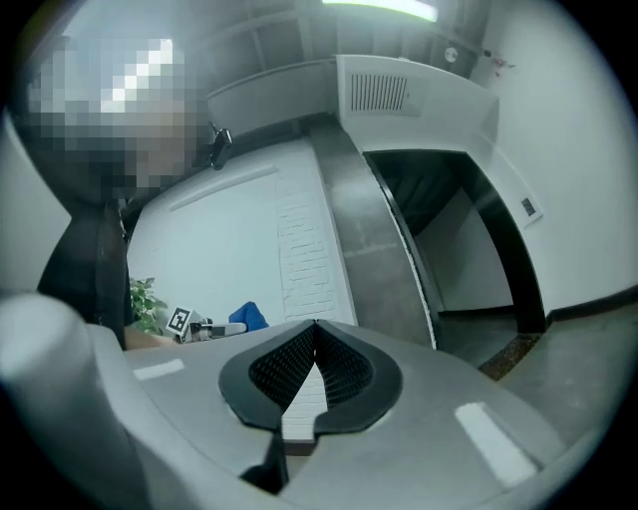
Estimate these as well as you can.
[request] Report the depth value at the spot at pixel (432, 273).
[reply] Around 372.3 centimeters.
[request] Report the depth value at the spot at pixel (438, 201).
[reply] Around 280.4 centimeters.
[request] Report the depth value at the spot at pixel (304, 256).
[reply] Around 111.1 centimeters.
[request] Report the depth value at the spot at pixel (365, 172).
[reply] Around 107.4 centimeters.
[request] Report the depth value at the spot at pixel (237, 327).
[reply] Around 27.4 centimeters.
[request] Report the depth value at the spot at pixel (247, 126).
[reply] Around 128.8 centimeters.
